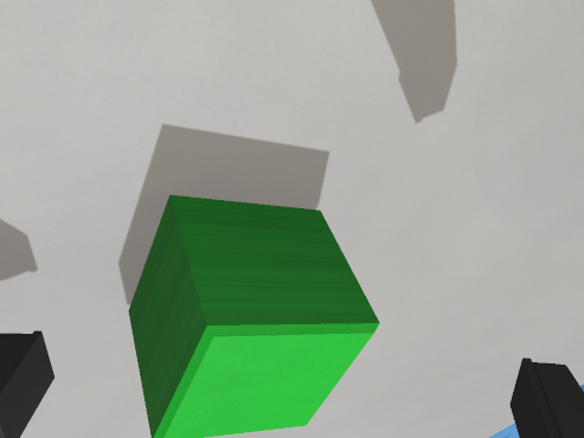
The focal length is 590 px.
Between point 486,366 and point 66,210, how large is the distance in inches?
7.71

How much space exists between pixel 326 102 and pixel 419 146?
32 millimetres

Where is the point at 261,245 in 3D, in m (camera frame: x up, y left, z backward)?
(-0.006, 0.007, -0.129)

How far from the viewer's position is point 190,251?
11.9cm

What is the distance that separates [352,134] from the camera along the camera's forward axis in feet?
0.449

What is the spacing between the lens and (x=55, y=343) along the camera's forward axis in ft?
0.503

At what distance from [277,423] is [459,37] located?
96 millimetres

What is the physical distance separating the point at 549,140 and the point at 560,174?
0.71 inches

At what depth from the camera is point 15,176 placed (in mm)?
116

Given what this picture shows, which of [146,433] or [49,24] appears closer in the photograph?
[49,24]

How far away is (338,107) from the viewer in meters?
0.130

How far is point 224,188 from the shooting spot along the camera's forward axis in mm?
136

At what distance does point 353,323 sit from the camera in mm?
121

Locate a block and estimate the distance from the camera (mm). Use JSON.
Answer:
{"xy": [243, 319], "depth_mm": 110}

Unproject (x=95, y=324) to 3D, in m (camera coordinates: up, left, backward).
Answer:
(-0.027, 0.050, -0.153)

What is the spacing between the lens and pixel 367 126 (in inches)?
5.38
